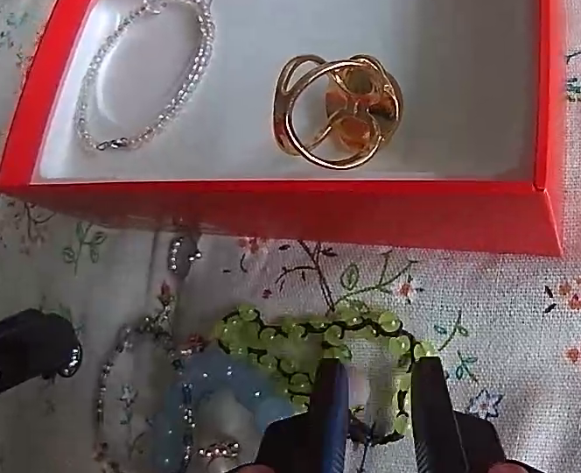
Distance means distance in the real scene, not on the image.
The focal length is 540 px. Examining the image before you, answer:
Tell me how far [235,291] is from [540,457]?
0.346 feet

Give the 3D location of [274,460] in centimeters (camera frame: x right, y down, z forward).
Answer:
(-0.4, 3.9, 8.8)

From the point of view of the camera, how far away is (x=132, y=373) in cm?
20.0

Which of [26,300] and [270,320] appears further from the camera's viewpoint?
[26,300]

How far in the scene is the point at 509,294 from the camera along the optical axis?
0.131 meters

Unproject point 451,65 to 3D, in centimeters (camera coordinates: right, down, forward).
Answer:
(3.5, -3.9, 11.4)

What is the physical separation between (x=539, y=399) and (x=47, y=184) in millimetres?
153

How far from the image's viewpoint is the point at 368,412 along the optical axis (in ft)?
0.471

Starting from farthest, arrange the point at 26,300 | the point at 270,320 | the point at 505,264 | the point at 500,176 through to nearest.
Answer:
1. the point at 26,300
2. the point at 270,320
3. the point at 505,264
4. the point at 500,176

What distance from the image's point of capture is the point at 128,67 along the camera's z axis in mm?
185

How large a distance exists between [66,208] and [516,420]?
16.2 cm

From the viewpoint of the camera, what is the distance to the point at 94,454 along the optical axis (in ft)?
0.657

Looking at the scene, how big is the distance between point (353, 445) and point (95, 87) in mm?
154

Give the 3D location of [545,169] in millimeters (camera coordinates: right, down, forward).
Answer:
(42, -11, 82)

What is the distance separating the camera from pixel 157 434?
18.6 cm

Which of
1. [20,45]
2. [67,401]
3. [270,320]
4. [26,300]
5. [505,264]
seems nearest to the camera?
[505,264]

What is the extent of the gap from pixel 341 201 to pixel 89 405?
15.6 centimetres

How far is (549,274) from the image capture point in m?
0.127

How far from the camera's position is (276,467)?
0.283 ft

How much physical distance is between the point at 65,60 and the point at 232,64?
82 millimetres

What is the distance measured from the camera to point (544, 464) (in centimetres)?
11.9

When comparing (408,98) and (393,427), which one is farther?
(393,427)

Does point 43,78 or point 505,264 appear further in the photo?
point 43,78
